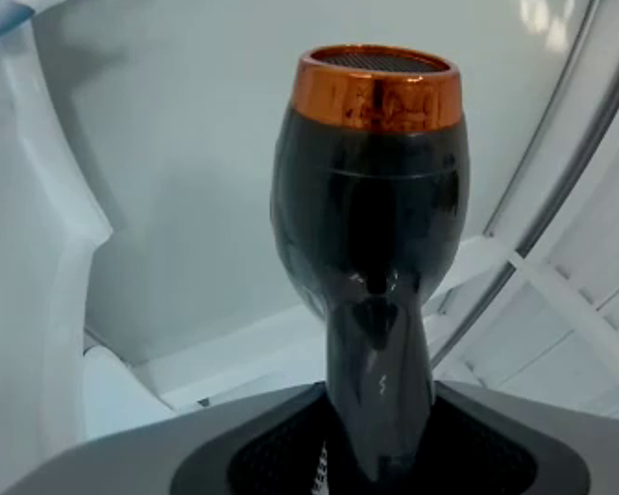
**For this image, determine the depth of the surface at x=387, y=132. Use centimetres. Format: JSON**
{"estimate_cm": 8.4}

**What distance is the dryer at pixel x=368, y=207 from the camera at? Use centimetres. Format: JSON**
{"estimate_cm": 9.2}

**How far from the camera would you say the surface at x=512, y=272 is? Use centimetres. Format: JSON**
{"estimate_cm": 175.8}

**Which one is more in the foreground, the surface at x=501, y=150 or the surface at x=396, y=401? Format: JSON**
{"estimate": "surface at x=396, y=401"}

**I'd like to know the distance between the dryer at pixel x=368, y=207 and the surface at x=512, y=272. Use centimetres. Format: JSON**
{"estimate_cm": 226.3}

